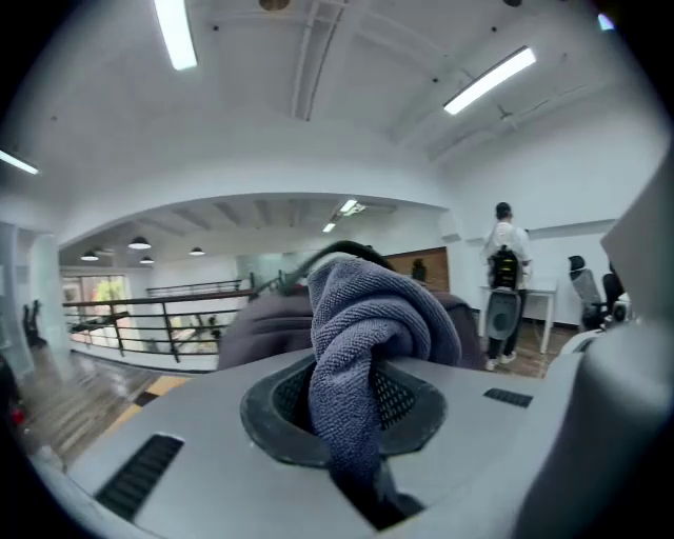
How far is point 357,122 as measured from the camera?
2.012m

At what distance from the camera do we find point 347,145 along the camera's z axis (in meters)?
2.060

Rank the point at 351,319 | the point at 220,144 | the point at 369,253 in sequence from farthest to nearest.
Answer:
1. the point at 220,144
2. the point at 369,253
3. the point at 351,319

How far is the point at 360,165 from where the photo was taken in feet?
6.977

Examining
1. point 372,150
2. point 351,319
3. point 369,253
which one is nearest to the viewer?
point 351,319

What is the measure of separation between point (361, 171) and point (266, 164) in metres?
1.334

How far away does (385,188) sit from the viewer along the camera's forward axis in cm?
223.9

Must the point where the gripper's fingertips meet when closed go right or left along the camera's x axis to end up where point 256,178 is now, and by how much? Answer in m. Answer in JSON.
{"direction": "left", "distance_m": 1.041}

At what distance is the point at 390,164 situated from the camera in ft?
7.459

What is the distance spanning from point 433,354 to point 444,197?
3.569 m

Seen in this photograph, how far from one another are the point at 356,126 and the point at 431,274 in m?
3.505

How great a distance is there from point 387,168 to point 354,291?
282.4 cm

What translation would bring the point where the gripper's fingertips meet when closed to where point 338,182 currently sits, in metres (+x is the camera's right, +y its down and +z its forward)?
(-0.005, -1.247, 1.922)

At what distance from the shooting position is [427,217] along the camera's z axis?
3417mm

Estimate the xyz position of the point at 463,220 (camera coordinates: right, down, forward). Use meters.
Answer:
(2.419, -0.940, 2.534)

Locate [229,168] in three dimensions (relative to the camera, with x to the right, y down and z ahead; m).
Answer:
(-1.401, -1.289, 1.605)

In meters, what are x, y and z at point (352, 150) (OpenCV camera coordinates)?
(0.212, -1.817, 2.086)

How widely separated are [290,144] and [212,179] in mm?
1137

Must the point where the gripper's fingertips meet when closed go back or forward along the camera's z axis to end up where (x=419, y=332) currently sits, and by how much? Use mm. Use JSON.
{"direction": "back", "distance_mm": 28}

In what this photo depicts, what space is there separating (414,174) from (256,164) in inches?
99.48

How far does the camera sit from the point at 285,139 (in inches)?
70.96

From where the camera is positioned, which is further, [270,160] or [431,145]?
[431,145]

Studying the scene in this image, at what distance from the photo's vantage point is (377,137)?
219.6 centimetres

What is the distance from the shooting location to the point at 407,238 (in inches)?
162.51

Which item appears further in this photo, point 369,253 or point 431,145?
point 431,145

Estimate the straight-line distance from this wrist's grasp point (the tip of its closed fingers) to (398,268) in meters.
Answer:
4.850

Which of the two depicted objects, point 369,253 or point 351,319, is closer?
point 351,319
